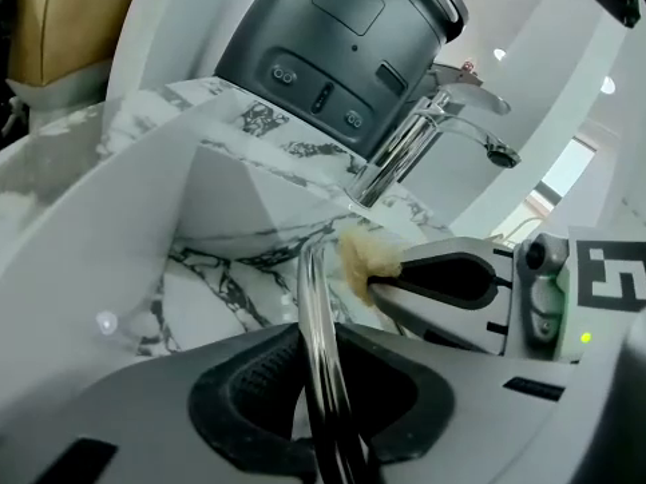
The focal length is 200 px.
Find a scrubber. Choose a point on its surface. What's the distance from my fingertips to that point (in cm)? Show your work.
Where the fingertips would meet: pixel (325, 324), depth ≈ 11.0 cm
Scrubber: pixel (359, 256), depth ≈ 16.4 cm
Ahead = object depth - fingertip depth = 16.4 - 11.0 = 5.4 cm
Right of the fingertips ≈ 3.1 cm
Down from the fingertips ≈ -3.3 cm
Total distance = √(ahead² + right² + down²) = √(5.4² + 3.1² + (-3.3)²) = 7.0 cm
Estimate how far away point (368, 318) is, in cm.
32.6
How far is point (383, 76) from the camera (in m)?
0.50
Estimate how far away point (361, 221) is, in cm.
25.7
